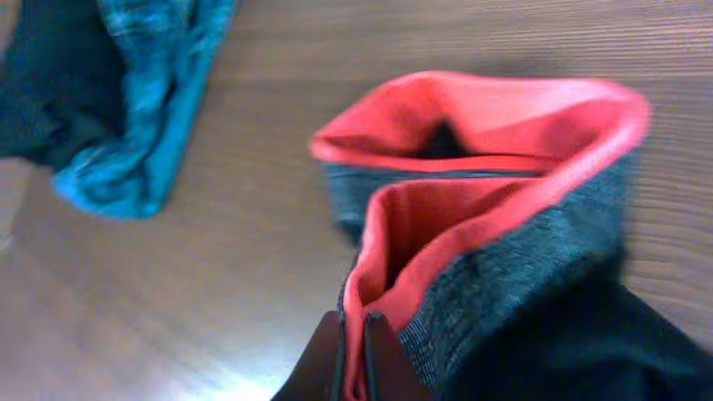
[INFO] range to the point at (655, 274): 16 cm
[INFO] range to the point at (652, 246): 17 cm
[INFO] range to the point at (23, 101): 31 cm
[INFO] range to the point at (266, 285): 28 cm
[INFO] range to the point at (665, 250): 16 cm
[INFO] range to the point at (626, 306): 16 cm
